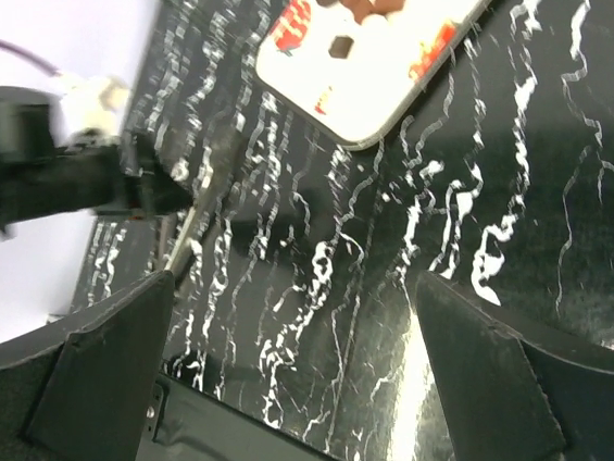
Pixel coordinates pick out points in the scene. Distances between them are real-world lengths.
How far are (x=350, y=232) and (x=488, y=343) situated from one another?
0.359 metres

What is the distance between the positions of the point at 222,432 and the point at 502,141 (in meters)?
0.426

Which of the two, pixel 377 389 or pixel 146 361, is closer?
pixel 146 361

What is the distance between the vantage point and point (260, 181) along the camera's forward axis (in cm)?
55.3

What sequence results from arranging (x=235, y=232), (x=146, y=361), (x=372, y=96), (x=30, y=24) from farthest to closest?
(x=30, y=24), (x=235, y=232), (x=372, y=96), (x=146, y=361)

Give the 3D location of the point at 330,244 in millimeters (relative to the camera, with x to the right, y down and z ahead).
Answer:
(26, 15, 465)

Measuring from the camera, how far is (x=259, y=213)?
0.540m

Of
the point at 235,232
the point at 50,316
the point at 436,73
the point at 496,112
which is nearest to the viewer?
the point at 496,112

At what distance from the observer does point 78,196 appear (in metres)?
0.412

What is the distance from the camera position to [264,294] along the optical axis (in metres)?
0.504

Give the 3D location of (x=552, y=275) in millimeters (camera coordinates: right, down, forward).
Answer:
(192, 35, 334)

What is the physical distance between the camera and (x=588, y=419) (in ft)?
0.205

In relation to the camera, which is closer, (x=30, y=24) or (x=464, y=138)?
(x=464, y=138)

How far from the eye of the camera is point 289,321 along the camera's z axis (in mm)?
472

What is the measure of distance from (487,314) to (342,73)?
0.456 m

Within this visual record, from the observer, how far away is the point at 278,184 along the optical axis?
0.533 m

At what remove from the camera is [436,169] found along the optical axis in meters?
0.412

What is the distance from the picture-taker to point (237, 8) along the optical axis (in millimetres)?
682

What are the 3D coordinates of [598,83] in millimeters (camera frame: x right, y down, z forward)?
(237, -120, 346)

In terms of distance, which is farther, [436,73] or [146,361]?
[436,73]

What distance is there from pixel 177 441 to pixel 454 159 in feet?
1.515

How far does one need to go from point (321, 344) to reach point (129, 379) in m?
0.346

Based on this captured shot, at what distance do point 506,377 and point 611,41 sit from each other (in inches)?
15.06
